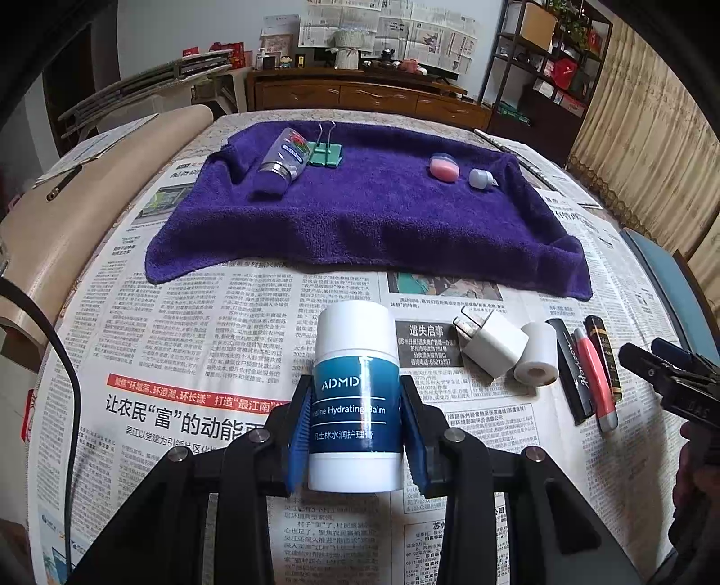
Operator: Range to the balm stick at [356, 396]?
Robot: 9.0 cm
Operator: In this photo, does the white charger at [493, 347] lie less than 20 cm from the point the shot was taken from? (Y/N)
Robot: Y
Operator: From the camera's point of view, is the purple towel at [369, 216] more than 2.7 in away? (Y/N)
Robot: Y
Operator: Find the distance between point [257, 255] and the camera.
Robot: 18.2 cm
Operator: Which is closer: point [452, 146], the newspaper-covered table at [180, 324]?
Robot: The newspaper-covered table at [180, 324]
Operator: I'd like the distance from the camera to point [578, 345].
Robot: 16.5 cm
